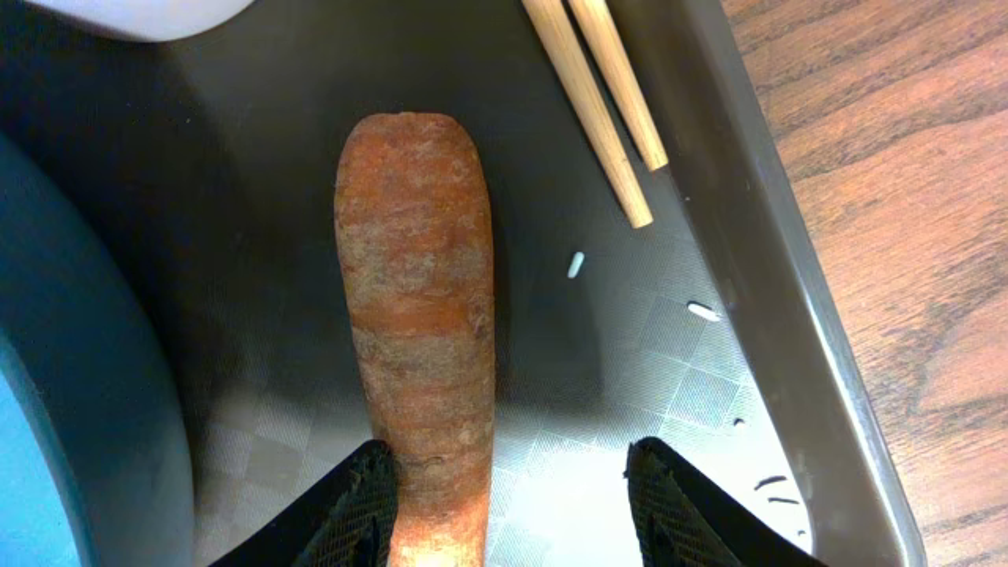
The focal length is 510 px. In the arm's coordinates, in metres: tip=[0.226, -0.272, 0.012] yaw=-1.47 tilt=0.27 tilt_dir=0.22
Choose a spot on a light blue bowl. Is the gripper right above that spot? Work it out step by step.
Light blue bowl: pixel (96, 466)
Going straight down, the gripper lands at: (506, 418)
Gap right in the picture ≈ -0.056 m
Gap up in the picture ≈ 0.012 m (as if seen from straight overhead; perspective puts the point's pixel below the landing spot)
Picture right, in the arm's axes = (cos(yaw), sin(yaw)) = (cos(-1.47), sin(-1.47)) = (0.101, -0.995)
Picture up, in the arm's axes = (-sin(yaw), cos(yaw)) = (0.995, 0.101)
Move = gap right × picture right + gap up × picture up = -0.056 × (0.101, -0.995) + 0.012 × (0.995, 0.101) = (0.006, 0.057) m
Target = tip + move = (0.226, -0.272) + (0.006, 0.057) = (0.232, -0.215) m
Length of the move = √(0.006² + 0.057²) = 0.057 m
Lined up (within 0.02 m)? 0.057 ≥ 0.02, so no
